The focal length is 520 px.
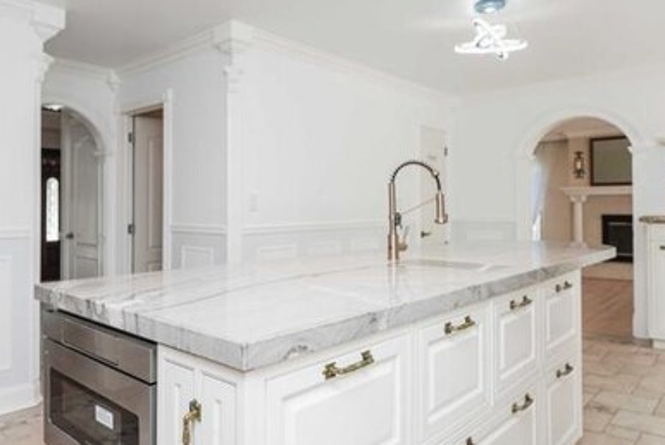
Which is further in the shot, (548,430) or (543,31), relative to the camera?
(543,31)

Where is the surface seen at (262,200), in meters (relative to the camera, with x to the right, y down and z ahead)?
(-0.55, -0.17, 3.92)

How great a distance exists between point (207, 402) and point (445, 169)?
561cm

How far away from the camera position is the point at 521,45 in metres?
3.54

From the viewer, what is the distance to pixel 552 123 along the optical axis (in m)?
5.74

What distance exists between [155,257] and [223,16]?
7.95ft

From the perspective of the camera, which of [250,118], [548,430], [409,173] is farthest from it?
[409,173]

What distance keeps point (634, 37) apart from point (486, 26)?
5.27 ft

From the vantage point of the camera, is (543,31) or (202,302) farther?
(543,31)

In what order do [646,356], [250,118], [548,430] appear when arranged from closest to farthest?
[548,430] < [250,118] < [646,356]

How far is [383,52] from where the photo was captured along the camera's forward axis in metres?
4.46

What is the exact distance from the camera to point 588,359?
180 inches

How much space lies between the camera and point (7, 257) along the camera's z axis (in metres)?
2.96

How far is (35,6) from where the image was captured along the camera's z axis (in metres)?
2.99

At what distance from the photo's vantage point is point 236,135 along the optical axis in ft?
12.1

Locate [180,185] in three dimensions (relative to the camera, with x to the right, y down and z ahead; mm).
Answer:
(-1239, -299, 4022)

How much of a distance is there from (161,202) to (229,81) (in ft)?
5.77

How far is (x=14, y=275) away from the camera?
118 inches

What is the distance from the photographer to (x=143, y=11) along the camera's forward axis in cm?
321

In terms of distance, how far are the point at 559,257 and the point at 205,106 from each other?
2578 mm

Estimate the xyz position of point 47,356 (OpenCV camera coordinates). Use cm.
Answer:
(-85, 40, 146)

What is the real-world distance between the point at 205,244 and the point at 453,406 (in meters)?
2.57

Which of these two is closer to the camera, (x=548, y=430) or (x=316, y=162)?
(x=548, y=430)
